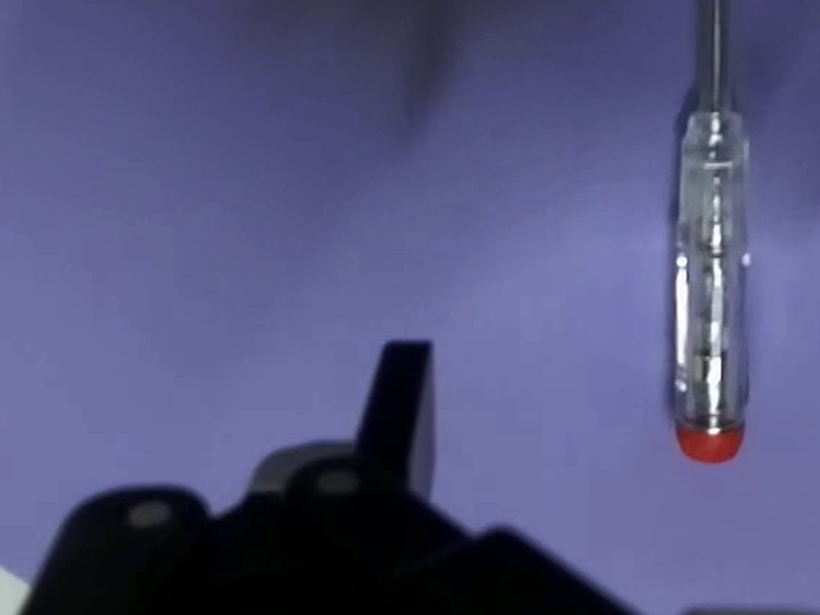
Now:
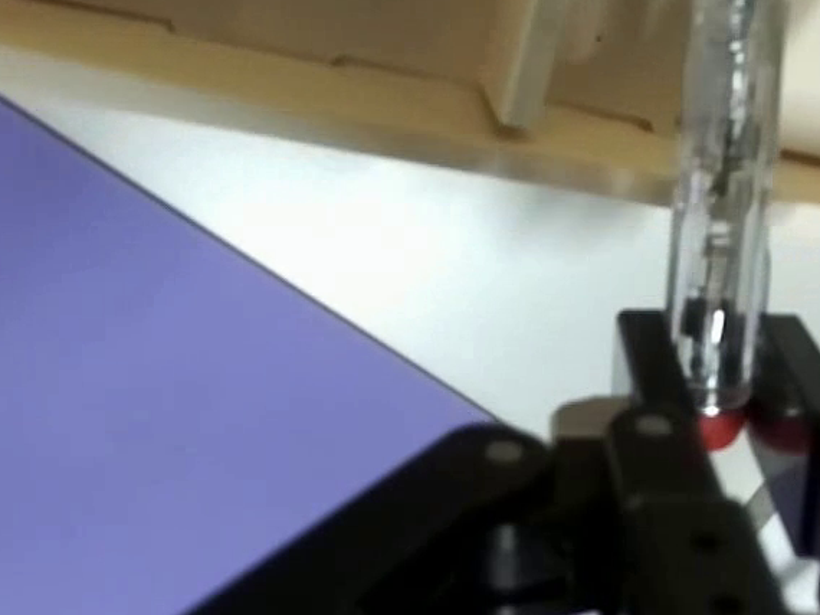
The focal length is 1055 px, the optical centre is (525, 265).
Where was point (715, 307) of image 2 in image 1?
moved
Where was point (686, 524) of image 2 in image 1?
on the gripper
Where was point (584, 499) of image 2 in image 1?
on the gripper
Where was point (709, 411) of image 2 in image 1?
on the gripper
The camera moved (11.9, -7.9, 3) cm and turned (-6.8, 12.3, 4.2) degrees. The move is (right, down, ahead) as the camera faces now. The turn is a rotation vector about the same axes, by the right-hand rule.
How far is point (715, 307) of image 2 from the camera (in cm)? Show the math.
Match in image 1: it moved, so can't triangulate
Depth ≈ 15.9 cm
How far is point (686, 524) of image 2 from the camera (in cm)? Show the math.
Match in image 1: it moves with the camera, so can't triangulate
Depth ≈ 10.0 cm
